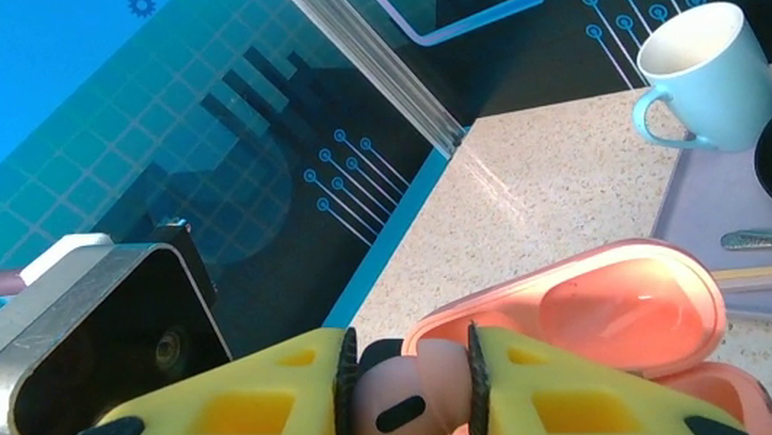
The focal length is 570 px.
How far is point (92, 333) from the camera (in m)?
0.097
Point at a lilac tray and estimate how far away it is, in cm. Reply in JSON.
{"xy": [714, 195], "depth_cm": 45.6}
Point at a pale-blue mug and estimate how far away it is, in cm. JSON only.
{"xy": [705, 64], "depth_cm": 41.3}
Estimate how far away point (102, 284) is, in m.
0.103
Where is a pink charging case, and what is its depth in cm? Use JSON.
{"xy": [634, 307], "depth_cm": 9.4}
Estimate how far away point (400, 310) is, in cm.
64.7
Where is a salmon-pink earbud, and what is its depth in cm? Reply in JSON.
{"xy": [410, 402], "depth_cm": 8.3}
